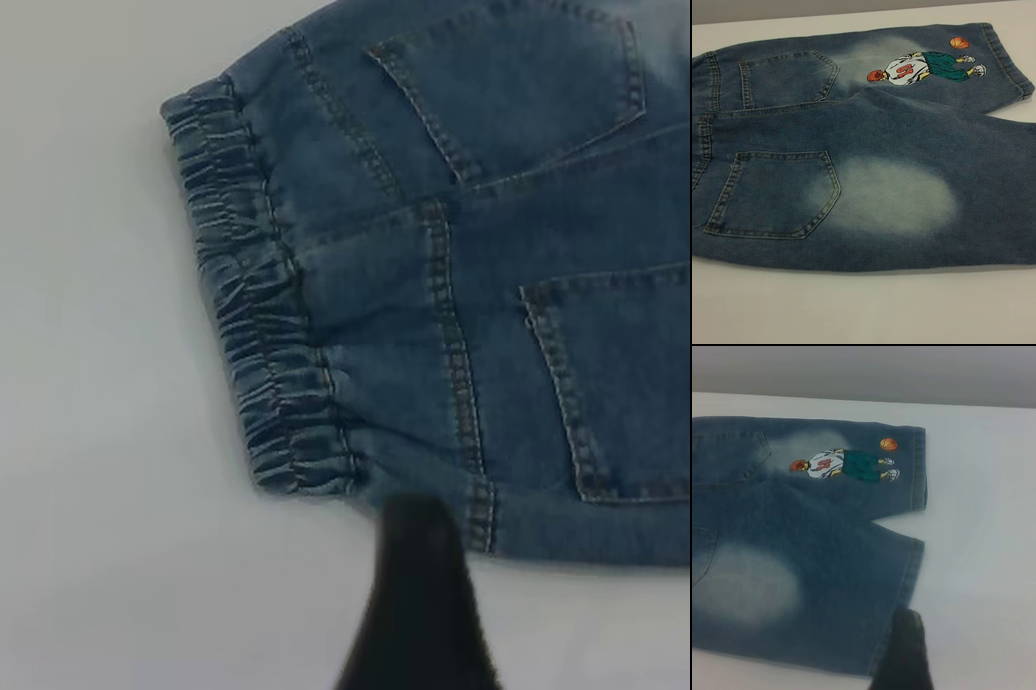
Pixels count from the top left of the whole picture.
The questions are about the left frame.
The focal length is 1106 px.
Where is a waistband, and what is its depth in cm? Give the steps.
Location: (259, 315)
Endpoints: (210, 306), (300, 280)
Apparent span = √((300 − 210)² + (306 − 280)²) = 94 px
True span ≈ 4.5 cm
Depth = focal length × true span / apparent span = 1106 × 4.5 / 94 = 52.9 cm
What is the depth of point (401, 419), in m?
0.483
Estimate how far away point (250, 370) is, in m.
0.502
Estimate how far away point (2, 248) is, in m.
0.587
